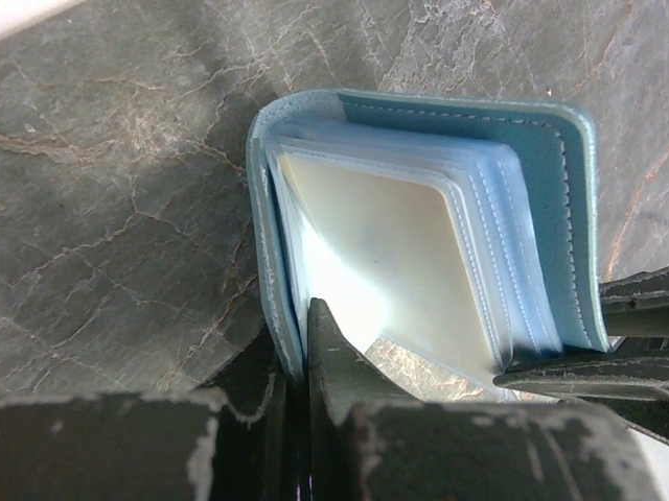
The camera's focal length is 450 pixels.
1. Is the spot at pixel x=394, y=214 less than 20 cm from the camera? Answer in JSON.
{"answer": true}
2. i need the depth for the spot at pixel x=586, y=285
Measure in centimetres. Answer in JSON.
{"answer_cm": 10.9}
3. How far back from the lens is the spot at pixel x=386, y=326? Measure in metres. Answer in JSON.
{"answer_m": 0.156}
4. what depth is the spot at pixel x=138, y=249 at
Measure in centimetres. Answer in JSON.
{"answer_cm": 11.8}
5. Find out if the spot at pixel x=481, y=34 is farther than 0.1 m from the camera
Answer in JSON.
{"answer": true}
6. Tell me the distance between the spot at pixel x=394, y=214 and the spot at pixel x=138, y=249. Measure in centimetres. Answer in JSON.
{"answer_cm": 6.8}
